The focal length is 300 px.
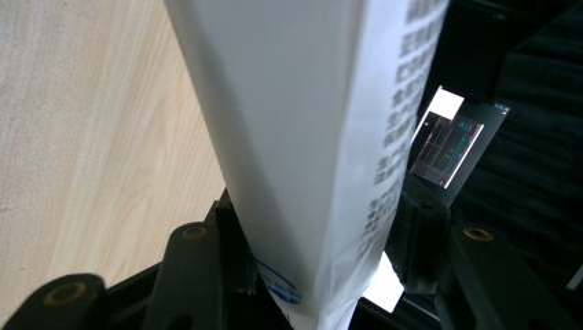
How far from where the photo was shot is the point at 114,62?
174 mm

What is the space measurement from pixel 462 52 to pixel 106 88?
181.6 cm

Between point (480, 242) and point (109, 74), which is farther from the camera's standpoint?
point (109, 74)

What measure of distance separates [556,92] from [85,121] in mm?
2717

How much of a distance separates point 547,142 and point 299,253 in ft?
8.902

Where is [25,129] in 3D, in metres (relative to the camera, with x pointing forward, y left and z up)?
(0.149, 0.133, 0.017)

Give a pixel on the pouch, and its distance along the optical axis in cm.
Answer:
[303,138], 5.0 cm

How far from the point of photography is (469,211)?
2.309 metres

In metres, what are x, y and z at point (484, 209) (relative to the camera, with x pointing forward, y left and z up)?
(2.282, -1.488, -0.347)

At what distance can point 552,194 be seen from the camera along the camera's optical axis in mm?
2128

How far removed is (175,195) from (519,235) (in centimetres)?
271.5

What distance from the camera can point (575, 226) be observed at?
2.112 m

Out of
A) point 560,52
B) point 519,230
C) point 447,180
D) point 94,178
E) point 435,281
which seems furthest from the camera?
point 519,230

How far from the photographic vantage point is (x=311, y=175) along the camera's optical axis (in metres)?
0.053

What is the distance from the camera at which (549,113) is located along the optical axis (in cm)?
205.5

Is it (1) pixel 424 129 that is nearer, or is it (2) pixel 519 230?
(1) pixel 424 129

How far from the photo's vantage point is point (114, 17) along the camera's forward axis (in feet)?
0.532

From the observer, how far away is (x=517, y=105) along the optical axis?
2099 millimetres
